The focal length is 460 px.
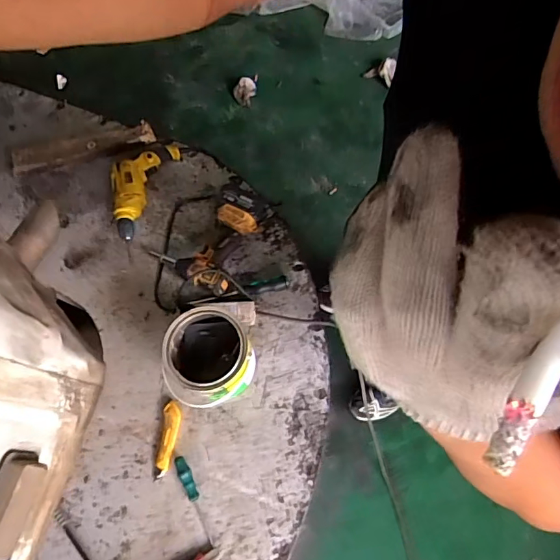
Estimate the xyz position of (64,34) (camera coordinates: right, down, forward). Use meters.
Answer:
(-0.161, -0.183, 0.345)

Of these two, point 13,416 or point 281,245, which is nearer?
point 13,416

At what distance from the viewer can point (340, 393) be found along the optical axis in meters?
1.442

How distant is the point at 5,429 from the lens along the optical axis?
414 millimetres

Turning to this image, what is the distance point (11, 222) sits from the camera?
117.1cm

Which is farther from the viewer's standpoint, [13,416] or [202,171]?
[202,171]

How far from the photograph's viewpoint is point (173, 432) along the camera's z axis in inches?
36.60

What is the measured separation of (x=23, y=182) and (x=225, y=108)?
953 mm

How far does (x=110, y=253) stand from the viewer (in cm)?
110.8

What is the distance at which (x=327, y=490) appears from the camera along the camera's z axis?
1392mm

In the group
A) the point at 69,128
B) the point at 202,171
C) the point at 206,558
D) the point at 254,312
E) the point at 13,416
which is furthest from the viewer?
the point at 69,128

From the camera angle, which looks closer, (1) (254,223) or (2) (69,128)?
(1) (254,223)

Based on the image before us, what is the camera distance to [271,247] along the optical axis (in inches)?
42.85

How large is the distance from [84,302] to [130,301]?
4.32 inches

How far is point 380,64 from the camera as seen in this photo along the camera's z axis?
191.1cm

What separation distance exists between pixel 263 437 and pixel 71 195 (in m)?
0.774

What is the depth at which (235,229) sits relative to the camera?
1.055 m

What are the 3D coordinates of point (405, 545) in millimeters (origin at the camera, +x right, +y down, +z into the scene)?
(346, 730, 1270)

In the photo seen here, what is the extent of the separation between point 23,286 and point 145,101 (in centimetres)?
161.5

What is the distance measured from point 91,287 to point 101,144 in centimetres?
39.2

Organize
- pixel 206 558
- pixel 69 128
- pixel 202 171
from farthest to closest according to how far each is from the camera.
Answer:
pixel 69 128 > pixel 202 171 > pixel 206 558

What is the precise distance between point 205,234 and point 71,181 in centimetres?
39.8

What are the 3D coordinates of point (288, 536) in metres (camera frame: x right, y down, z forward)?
(0.015, 0.481, 0.864)
